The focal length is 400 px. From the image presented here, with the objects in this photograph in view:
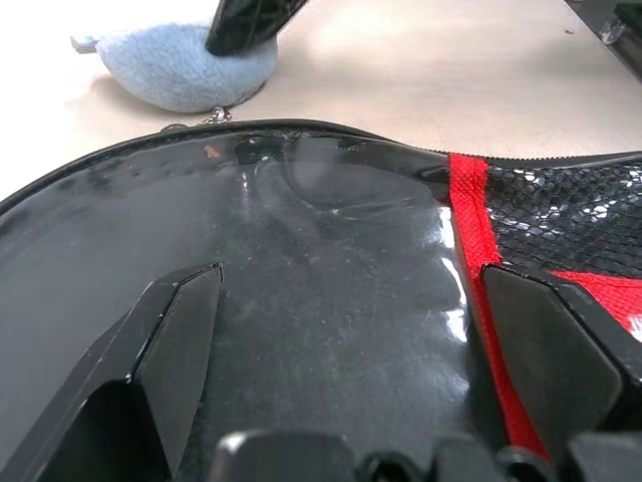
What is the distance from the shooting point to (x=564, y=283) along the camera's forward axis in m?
0.077

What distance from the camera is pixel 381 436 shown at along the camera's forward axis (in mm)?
85

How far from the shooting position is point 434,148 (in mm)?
172

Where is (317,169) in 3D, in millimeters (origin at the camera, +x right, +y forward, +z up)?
(-2, 141, 25)

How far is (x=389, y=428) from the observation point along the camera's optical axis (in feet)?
0.286

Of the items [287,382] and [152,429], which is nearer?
[152,429]

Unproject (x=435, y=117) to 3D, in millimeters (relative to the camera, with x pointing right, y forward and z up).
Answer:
(54, 186, 57)

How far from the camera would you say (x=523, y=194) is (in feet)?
0.386

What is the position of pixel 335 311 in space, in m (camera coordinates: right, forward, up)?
(0.004, 0.105, -0.019)

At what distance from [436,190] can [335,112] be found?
81 mm

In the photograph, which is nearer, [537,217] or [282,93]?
[537,217]

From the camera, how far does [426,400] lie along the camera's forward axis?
93mm

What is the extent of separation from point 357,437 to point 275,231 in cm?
6.3

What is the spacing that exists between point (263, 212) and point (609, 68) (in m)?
0.191

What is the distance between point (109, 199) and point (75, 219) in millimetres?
12

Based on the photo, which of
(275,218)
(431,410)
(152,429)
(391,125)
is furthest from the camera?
(391,125)

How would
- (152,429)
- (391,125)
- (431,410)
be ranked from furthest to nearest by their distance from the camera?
1. (391,125)
2. (431,410)
3. (152,429)

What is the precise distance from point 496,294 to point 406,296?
22 mm

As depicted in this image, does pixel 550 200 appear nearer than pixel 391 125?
Yes

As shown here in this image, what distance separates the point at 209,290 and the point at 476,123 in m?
0.146

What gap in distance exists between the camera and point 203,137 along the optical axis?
136 mm

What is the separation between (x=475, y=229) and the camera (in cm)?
11.5

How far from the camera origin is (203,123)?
19.0 cm
